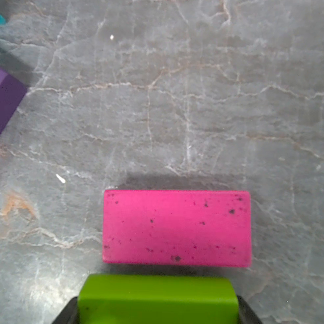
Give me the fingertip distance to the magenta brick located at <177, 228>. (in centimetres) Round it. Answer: Around 3 centimeters
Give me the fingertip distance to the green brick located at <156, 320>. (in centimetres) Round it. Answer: Around 1 centimeter
